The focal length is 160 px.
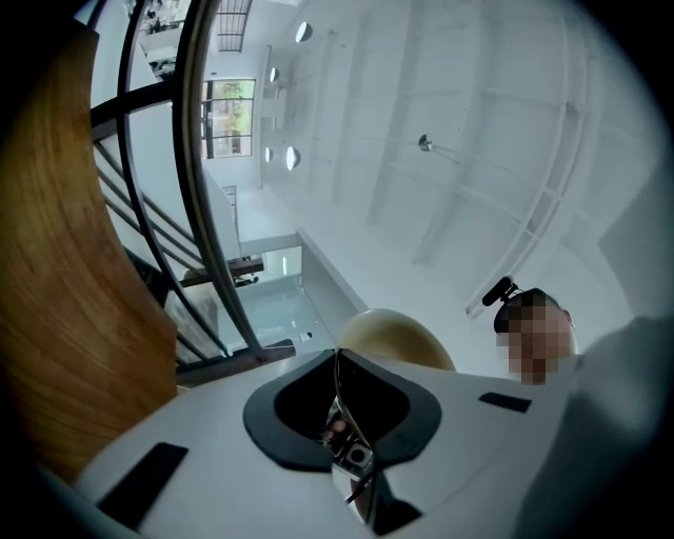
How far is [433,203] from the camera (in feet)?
7.149

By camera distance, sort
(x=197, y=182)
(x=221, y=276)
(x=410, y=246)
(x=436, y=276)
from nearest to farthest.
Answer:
(x=197, y=182) → (x=221, y=276) → (x=436, y=276) → (x=410, y=246)

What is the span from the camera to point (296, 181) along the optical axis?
477.6cm

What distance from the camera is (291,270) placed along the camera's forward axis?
166.76 inches

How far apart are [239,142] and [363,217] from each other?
5575 millimetres

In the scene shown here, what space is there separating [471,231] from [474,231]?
4.8 cm

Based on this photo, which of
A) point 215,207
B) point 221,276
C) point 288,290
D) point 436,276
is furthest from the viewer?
point 288,290

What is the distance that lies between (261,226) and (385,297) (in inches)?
118.92

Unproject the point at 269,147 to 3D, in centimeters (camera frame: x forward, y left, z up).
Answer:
(490.9, 251.6, 470.4)

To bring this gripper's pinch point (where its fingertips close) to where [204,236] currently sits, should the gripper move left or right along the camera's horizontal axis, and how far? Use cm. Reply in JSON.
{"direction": "left", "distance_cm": 44.7}

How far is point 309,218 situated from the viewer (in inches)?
135.71

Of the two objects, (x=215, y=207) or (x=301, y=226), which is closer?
(x=215, y=207)

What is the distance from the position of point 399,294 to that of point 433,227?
1204 mm

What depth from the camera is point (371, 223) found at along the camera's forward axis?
344.3 centimetres

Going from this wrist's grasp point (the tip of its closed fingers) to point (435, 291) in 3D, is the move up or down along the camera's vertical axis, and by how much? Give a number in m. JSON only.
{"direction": "down", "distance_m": 0.248}

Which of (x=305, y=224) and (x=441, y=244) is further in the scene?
(x=305, y=224)

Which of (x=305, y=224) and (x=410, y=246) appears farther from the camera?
(x=305, y=224)

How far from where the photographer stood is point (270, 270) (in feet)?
12.956

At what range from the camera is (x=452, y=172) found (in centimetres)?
172.3

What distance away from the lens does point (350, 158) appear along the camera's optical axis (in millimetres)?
3395

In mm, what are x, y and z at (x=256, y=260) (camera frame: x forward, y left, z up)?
(2175, 1147, 148)

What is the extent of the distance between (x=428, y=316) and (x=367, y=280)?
0.910 meters

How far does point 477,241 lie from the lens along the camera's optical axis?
172.2 cm

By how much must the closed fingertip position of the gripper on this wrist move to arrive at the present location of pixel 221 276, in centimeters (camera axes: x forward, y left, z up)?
(45.4, 46.7, 3.0)

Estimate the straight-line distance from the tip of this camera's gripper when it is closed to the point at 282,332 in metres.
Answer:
3.802

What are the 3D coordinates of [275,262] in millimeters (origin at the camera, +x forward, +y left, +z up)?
(3914, 1526, 206)

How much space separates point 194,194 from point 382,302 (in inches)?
74.90
